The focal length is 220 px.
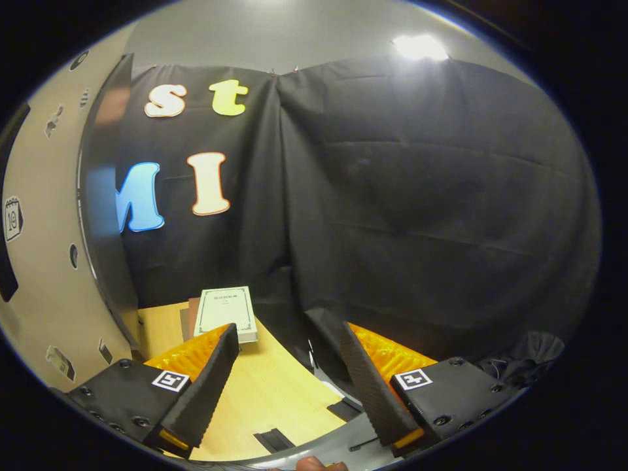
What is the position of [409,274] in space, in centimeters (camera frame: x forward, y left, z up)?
(66.2, -33.6, -14.9)

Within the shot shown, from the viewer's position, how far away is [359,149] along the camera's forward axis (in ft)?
2.207

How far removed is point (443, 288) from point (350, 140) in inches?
26.39

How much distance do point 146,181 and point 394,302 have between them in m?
1.040

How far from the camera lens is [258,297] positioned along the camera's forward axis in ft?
3.010

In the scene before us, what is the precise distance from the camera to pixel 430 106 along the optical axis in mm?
498

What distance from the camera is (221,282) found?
0.823 metres

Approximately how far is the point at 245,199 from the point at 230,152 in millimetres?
247

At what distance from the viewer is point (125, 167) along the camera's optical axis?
0.469m

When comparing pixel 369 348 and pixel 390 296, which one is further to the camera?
pixel 390 296

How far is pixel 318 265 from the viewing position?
0.822m

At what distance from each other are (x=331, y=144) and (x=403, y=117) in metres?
0.301

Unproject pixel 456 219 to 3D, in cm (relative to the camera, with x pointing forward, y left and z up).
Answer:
(55.3, -46.0, 6.0)

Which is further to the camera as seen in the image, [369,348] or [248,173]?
[248,173]

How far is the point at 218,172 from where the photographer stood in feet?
2.496

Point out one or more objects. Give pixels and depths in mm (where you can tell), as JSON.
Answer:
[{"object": "door", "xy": [45, 229]}, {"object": "book", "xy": [226, 313], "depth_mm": 507}]

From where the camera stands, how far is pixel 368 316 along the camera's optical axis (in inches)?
29.84
